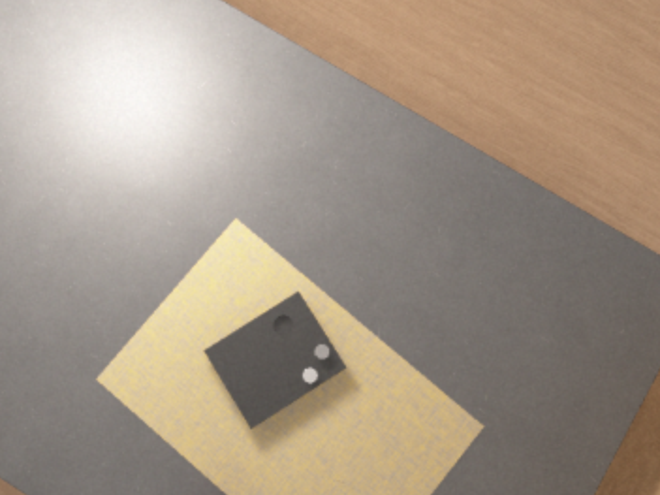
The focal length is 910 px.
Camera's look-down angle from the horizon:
81 degrees
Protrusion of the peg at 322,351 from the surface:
1.1 cm
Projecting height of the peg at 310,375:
0.6 cm
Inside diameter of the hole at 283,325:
2.5 cm
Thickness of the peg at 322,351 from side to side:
1.8 cm
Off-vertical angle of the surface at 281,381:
90 degrees
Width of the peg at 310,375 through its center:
1.8 cm
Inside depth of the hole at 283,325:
0.6 cm
